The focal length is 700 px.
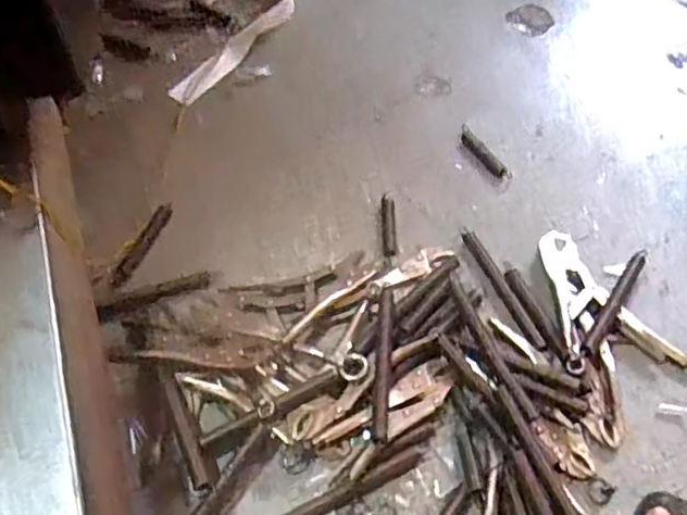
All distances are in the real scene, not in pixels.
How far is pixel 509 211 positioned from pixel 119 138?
0.60 m

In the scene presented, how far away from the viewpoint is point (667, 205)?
1.03 m

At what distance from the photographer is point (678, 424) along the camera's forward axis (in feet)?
2.75

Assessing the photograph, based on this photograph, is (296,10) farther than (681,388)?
Yes

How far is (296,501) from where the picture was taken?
79.7 cm

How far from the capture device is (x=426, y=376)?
2.806 feet

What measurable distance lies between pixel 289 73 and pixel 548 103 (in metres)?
0.44

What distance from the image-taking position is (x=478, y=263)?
971 mm

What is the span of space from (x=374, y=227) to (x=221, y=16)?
552 millimetres

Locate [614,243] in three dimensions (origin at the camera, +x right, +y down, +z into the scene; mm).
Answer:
(395, -20, 1003)

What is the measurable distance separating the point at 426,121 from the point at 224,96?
339mm

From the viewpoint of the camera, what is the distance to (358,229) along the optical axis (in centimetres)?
101.2

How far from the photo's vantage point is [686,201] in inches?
40.51

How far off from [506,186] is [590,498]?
18.62 inches

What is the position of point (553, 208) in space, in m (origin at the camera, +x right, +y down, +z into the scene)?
(0.316, -0.074, 1.038)

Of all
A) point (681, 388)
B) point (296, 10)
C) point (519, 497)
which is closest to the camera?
point (519, 497)

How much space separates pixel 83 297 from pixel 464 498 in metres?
0.48

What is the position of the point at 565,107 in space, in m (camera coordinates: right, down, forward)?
(0.367, -0.249, 1.142)

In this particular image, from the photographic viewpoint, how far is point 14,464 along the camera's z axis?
558mm

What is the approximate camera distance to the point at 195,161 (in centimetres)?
109.5

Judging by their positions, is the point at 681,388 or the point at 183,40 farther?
the point at 183,40

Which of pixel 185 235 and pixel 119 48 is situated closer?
pixel 185 235

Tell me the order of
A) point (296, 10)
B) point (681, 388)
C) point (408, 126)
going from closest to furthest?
point (681, 388) → point (408, 126) → point (296, 10)
